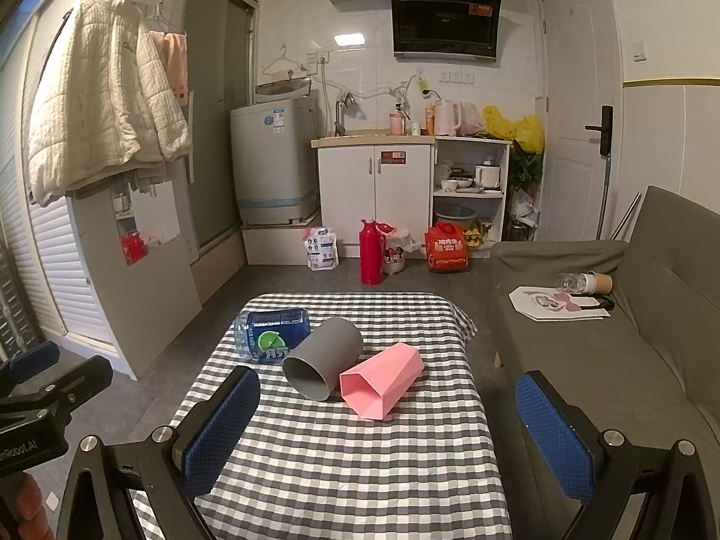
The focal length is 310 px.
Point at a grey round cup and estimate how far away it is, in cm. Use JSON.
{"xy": [335, 343], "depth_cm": 37.7}
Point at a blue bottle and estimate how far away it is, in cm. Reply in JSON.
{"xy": [266, 336], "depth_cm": 40.0}
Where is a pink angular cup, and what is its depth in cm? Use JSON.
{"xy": [374, 386], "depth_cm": 31.1}
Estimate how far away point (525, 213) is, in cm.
205.6
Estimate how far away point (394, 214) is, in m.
1.90
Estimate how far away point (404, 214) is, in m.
1.90
